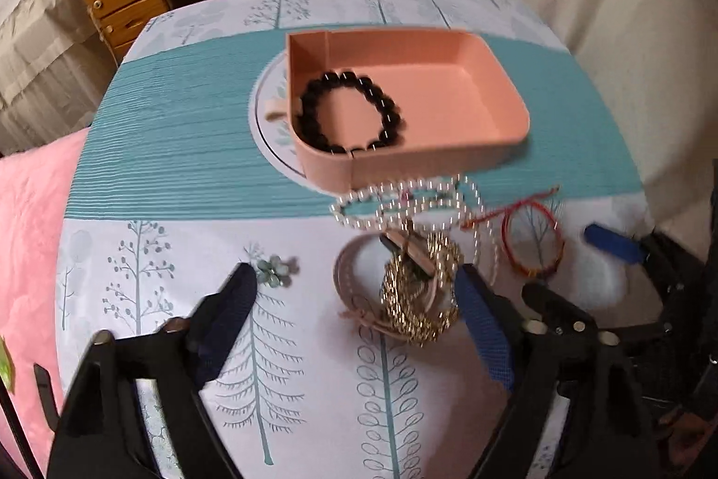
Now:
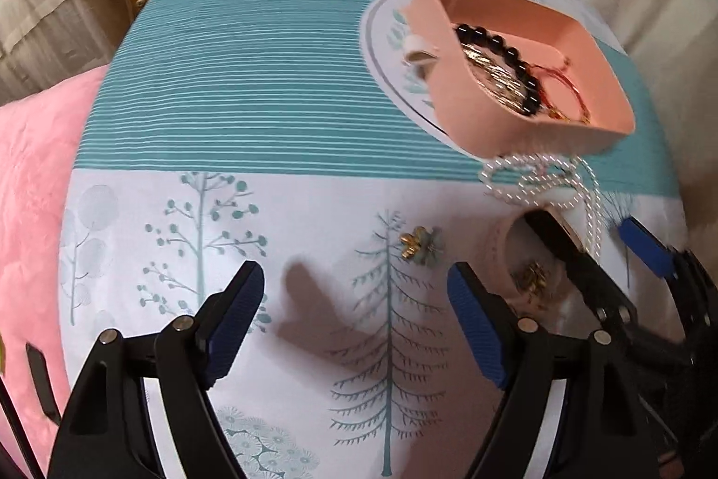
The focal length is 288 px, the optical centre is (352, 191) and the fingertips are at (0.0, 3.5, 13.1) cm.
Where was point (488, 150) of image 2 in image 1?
[340, 186]
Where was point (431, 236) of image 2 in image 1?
[284, 262]
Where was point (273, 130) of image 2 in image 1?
[182, 188]
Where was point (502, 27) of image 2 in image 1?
[384, 61]
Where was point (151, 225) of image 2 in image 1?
[111, 258]
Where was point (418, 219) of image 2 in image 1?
[274, 250]
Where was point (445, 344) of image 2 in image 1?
[299, 353]
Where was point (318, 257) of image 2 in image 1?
[204, 280]
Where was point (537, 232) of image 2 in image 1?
[392, 251]
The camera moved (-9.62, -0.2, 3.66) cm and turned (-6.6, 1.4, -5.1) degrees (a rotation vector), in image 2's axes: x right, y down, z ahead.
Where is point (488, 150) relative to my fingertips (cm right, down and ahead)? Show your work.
Same point in image 1: (340, 186)
Lens distortion: too large to triangulate
Estimated depth ~ 15.8 cm
Right of the camera ~ 8.2 cm
Down from the camera ~ -2.4 cm
Offset = (right, down, depth) - fingertips = (8.2, -2.4, 15.8) - (0.0, 3.5, 13.1) = (8.2, -5.9, 2.7) cm
If I closed now, would that point be between the fingertips? no
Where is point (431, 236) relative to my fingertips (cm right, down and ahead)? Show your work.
Same point in image 1: (284, 262)
Lens distortion: small
Corrected for the turn = (284, 262) rotated by (6.6, -1.4, 5.1) degrees = (273, 222)
Disparity in x = 273 - 431 = -158 px
Pixels from centre = 273 - 352 = -79 px
Depth = (focal length * move right - pixels from centre * move ahead) / disparity = (288 * (-9.62) - (-79) * 3.66) / (-158) = (-2770.56 - (-289.14)) / (-158) = -2481.42 / (-158) = 15.7 cm
Right of the camera ~ 4.5 cm
Down from the camera ~ 2.6 cm
Offset = (right, down, depth) - fingertips = (4.5, 2.6, 15.7) - (0.0, 3.5, 13.1) = (4.5, -0.9, 2.6) cm
If I closed now, would that point be between the fingertips? no
